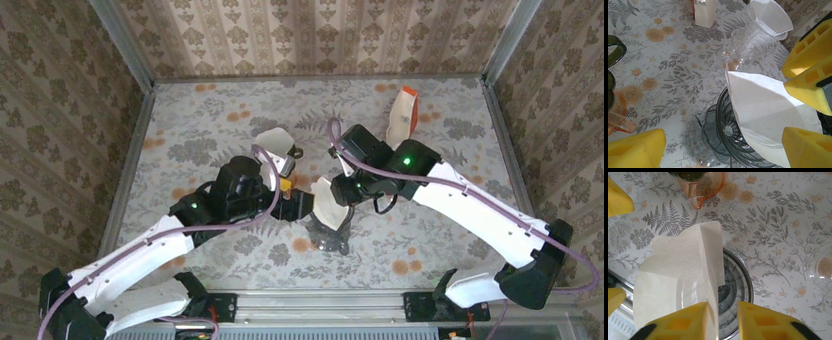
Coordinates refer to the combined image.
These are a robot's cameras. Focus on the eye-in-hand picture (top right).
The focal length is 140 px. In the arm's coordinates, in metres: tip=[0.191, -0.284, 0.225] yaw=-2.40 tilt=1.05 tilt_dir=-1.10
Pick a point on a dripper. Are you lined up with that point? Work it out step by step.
Dripper: pixel (727, 140)
Where the gripper would land, going straight down: (677, 154)
Gap right in the image ≈ 0.023 m
Gap up in the image ≈ 0.003 m
Image right, in the arm's axes = (cos(yaw), sin(yaw)) = (cos(-2.40), sin(-2.40)) = (-0.737, -0.675)
Image up, in the arm's axes = (-sin(yaw), cos(yaw)) = (0.675, -0.737)
Move = gap right × image right + gap up × image up = 0.023 × (-0.737, -0.675) + 0.003 × (0.675, -0.737) = (-0.015, -0.018) m
Target = tip + move = (0.191, -0.284) + (-0.015, -0.018) = (0.176, -0.302) m
Distance to move = √((-0.015)² + (-0.018)²) = 0.023 m
Lined up (within 0.02 m)? 0.023 ≥ 0.02, so no
